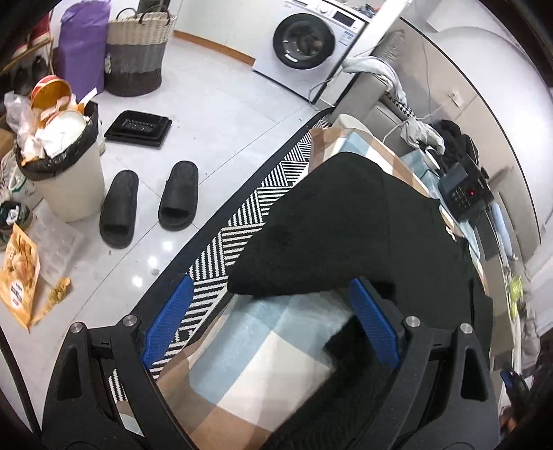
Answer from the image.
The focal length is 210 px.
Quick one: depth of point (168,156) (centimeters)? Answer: About 91.3 cm
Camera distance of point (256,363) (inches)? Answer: About 5.7 in
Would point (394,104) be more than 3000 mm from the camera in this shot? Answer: Nope
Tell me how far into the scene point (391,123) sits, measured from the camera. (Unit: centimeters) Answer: About 124.6 cm
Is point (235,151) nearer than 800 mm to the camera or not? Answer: Nope
